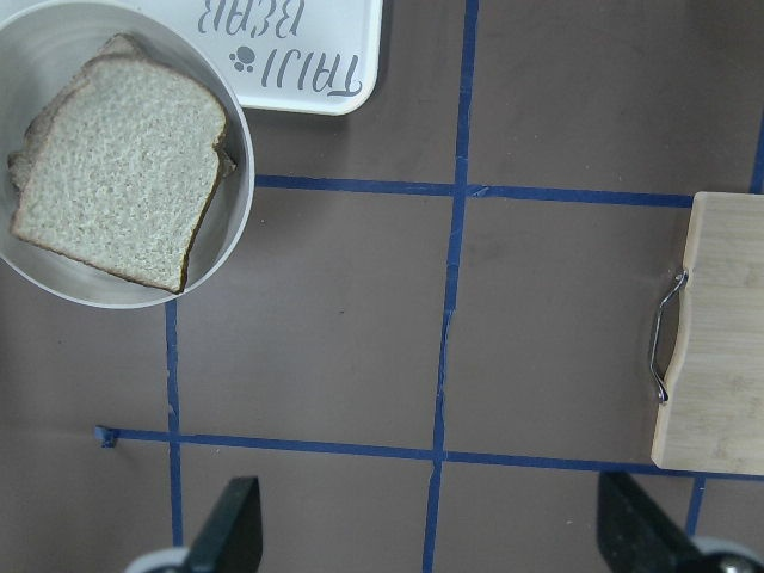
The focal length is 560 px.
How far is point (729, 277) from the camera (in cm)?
44.2
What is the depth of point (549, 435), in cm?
49.4
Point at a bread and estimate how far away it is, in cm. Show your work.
Pixel: (117, 170)
Endpoints: (82, 261), (157, 63)
Span in pixels = √((157 − 82)² + (261 − 63)²) = 212 px
Physical span ≈ 11.7 cm
Distance = focal length × physical span ÷ span in pixels = 560 × 11.7 ÷ 212 = 30.9 cm
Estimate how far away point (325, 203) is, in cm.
46.1
